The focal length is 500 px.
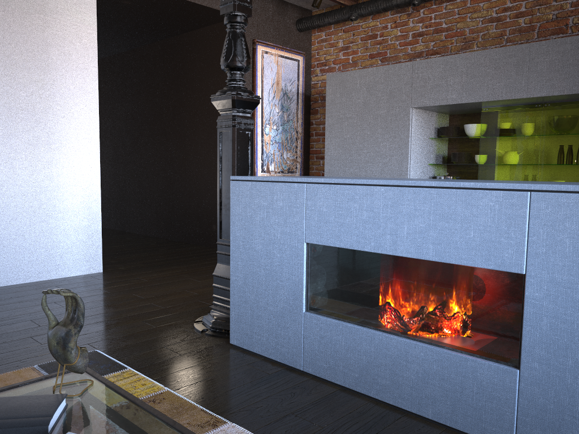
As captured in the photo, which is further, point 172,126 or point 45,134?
point 172,126

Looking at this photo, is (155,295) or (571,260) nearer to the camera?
(571,260)

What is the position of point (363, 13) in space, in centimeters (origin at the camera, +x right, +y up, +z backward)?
(75, 209, -507)

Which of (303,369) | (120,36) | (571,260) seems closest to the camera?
(571,260)

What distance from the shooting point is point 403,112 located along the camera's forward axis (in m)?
4.32

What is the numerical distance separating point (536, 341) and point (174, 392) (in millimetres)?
1297

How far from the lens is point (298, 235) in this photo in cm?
212

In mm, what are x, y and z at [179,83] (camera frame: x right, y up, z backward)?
(-1284, 1592, -5852)

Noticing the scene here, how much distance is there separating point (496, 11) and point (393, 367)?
3800 millimetres

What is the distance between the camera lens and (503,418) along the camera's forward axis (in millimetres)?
1568

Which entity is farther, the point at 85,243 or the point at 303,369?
the point at 85,243

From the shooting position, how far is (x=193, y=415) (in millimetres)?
1764

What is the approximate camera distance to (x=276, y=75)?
5436 millimetres

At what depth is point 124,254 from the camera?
16.8ft

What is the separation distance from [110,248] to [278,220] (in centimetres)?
380

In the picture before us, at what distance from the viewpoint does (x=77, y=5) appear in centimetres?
390

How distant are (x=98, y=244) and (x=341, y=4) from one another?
135 inches

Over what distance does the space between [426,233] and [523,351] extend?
1.54 feet

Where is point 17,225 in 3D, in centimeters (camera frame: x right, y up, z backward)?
(-201, -4, -371)

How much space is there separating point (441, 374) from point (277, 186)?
39.6 inches

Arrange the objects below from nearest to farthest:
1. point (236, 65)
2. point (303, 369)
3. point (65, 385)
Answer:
point (65, 385) < point (303, 369) < point (236, 65)

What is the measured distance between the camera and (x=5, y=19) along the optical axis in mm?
3543

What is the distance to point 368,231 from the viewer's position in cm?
187
